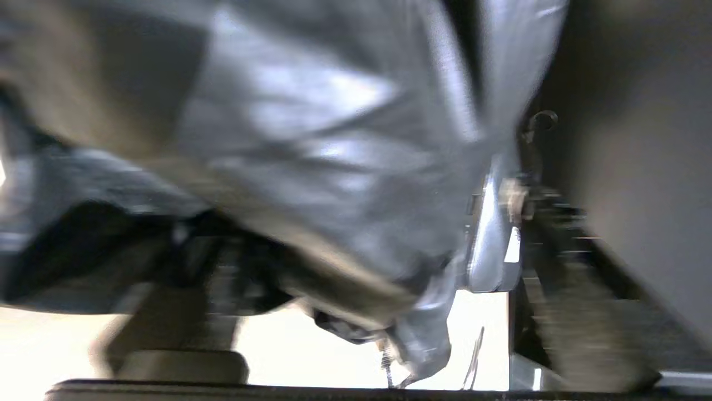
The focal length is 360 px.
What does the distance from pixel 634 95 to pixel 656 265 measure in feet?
0.56

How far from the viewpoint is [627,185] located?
1.089 feet

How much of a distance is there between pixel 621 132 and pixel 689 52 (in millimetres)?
72

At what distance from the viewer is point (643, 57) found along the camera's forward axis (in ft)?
0.93

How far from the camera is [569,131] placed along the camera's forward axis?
34.2cm

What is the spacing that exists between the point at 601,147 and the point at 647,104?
0.05 m

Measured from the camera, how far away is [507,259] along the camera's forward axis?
0.26 m

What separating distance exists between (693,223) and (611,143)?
0.10m

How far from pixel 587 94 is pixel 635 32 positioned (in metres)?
0.06

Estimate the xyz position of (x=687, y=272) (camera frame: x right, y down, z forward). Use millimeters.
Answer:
(310, 66, 333)

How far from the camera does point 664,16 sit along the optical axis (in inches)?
10.42

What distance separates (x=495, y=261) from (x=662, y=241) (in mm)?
212

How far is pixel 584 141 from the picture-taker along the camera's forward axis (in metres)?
0.34

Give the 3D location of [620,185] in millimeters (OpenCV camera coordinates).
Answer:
(249, -16, 336)

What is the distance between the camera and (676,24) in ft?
0.85

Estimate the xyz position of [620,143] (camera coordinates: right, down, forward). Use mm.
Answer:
(237, -52, 319)

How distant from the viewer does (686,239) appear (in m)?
0.32

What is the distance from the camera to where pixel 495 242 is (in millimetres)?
244
